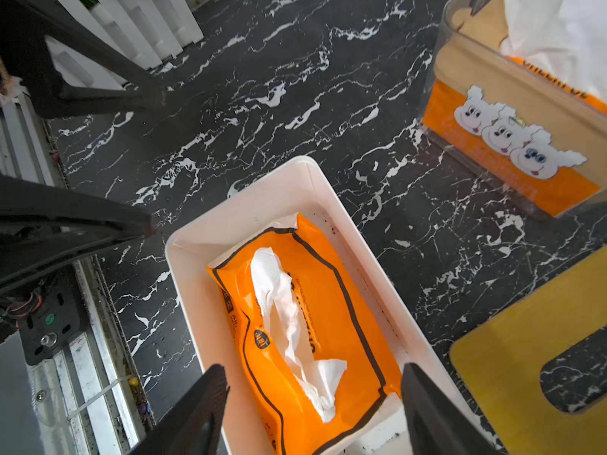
Depth-wise, of point 186,59 and point 123,195, the nearer is point 123,195.
The depth of point 324,246 is 205 mm.
The estimated depth of point 122,138 from the camera is 374 mm.
The depth of point 361,159 is 290 mm.
The range from the camera to point 568,60 is 174 mm.
In this image, the depth of point 523,366 is roughly 202 mm.
